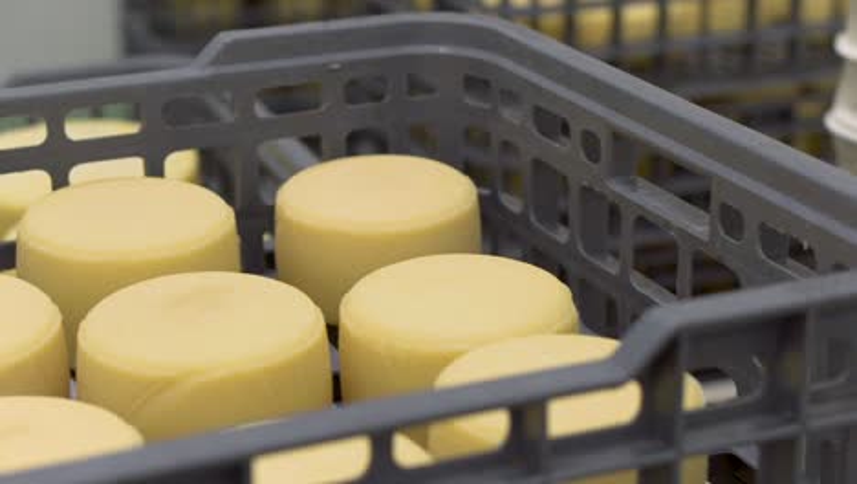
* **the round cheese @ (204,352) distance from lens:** 107.9 cm.
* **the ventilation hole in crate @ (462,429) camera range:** 98.4 cm.
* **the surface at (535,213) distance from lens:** 128.5 cm.
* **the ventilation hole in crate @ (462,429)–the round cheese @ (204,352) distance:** 15.0 cm.
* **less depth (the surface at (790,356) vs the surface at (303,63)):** The surface at (790,356).
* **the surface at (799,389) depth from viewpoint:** 92.9 cm.
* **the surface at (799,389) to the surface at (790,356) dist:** 1.3 cm.
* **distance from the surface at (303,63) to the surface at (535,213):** 15.1 cm.
